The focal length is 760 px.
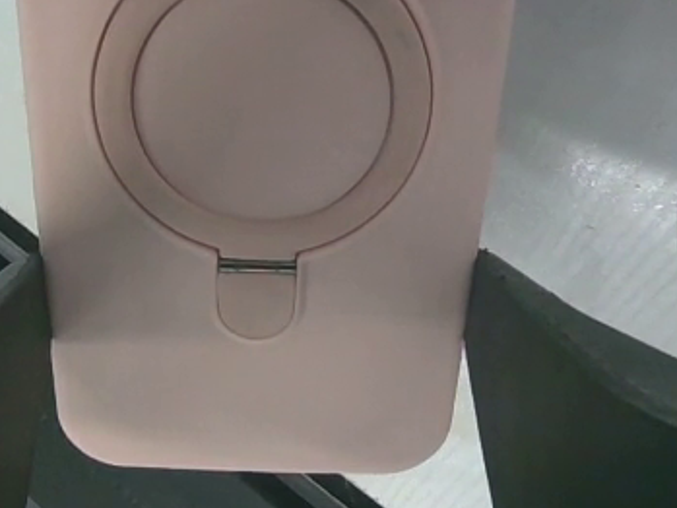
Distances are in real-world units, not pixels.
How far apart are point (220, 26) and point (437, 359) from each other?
7.6 centimetres

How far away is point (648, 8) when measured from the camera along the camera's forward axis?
0.157 meters

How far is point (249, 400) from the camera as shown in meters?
0.152

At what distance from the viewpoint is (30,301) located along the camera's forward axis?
4.71 inches

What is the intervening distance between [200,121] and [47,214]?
3.3 cm

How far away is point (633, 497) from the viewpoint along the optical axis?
8.2cm

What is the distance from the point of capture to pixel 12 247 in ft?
1.006

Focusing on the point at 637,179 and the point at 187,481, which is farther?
the point at 187,481

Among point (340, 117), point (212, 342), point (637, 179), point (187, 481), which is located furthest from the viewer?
point (187, 481)

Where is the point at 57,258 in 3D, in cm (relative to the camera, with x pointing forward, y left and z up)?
(13.5, 5.2, -0.1)

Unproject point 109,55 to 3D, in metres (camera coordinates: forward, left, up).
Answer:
(0.118, 0.037, 0.032)

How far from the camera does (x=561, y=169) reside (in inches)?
7.17

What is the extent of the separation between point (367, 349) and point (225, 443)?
3.6 cm

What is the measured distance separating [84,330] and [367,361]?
5.5 cm

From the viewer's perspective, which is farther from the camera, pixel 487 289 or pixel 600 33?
pixel 600 33

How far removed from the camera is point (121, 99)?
0.400ft

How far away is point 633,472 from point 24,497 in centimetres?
9.0

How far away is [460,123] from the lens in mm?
129

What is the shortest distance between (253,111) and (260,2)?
1.8 cm

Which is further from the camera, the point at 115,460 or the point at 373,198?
the point at 115,460

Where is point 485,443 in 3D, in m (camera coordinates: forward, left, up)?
(0.134, -0.025, -0.032)

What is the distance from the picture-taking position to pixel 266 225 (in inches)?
5.30

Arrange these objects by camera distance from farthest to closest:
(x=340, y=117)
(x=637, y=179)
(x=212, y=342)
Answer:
(x=637, y=179), (x=212, y=342), (x=340, y=117)
